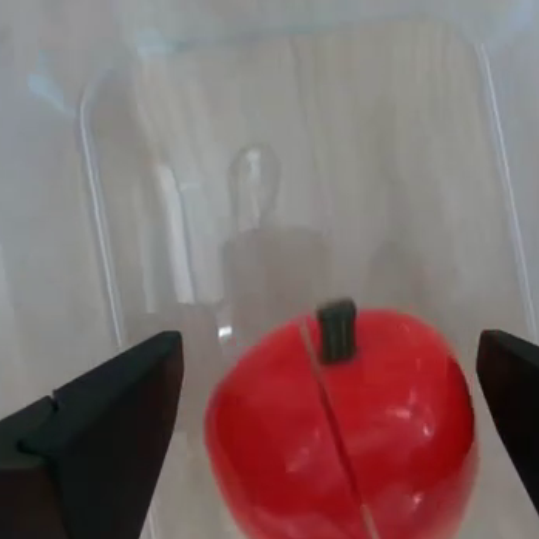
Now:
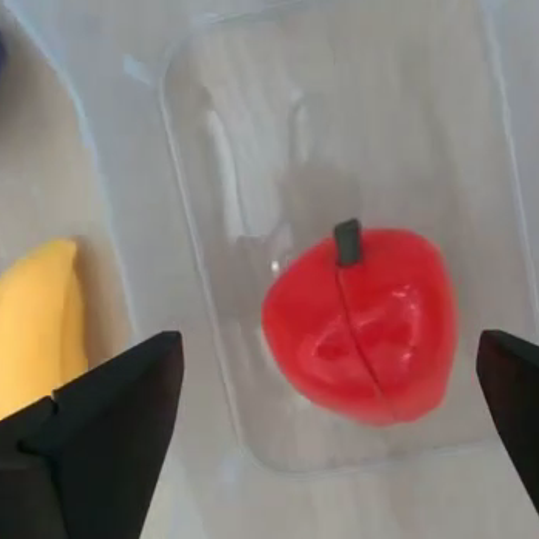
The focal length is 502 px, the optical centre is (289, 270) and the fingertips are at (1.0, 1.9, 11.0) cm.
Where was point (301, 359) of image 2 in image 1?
[266, 489]
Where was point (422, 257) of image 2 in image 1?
[431, 352]
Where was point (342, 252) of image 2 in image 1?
[328, 343]
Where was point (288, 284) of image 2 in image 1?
[243, 379]
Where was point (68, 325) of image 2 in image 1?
out of view
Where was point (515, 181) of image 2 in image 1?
[517, 253]
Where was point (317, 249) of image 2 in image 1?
[285, 334]
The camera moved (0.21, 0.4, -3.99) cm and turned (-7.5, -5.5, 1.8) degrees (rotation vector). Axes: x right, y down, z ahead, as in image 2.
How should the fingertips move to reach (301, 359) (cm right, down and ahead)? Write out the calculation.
In image 1: (266, 489)
Lens distortion: small
Without the rotation = (266, 489) rotated by (7.5, 5.5, -1.8) degrees = (320, 415)
Disparity in y = 415 - 359 = 56 px
Pixels from centre = 415 - 270 = 145 px
Depth = (focal length × move down - pixels from centre × move ahead) / disparity = (502 × 0.4 - 145 × (-3.99)) / 56 = (200.8 - (-578.55)) / 56 = 779.35 / 56 = 13.9 cm
Right of the camera = (x - centre x) × depth / focal length = (301 - 289) × 13.9 / 502 = 0.3 cm
Down from the camera = (y - centre y) × depth / focal length = (359 - 270) × 13.9 / 502 = 2.5 cm
From the fingertips = (right, down, depth) - fingertips = (0.3, 2.5, 13.9) - (1.0, 1.9, 11.0) = (-0.7, 0.6, 2.9) cm
Between the fingers? no
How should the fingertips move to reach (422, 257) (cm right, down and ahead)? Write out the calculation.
In image 1: (431, 352)
Lens distortion: small
Without the rotation = (431, 352) rotated by (7.5, 5.5, -1.8) degrees = (484, 282)
Disparity in x = 484 - 422 = 62 px
Pixels from centre = 484 - 289 = 195 px
Depth = (focal length × move right - pixels from centre × move ahead) / disparity = (502 × 0.21 - 195 × (-3.99)) / 62 = (105.42 - (-778.05)) / 62 = 883.47 / 62 = 14.2 cm
Right of the camera = (x - centre x) × depth / focal length = (422 - 289) × 14.2 / 502 = 3.8 cm
Down from the camera = (y - centre y) × depth / focal length = (257 - 270) × 14.2 / 502 = -0.4 cm
From the fingertips = (right, down, depth) - fingertips = (3.8, -0.4, 14.2) - (1.0, 1.9, 11.0) = (2.8, -2.3, 3.2) cm
Between the fingers? no
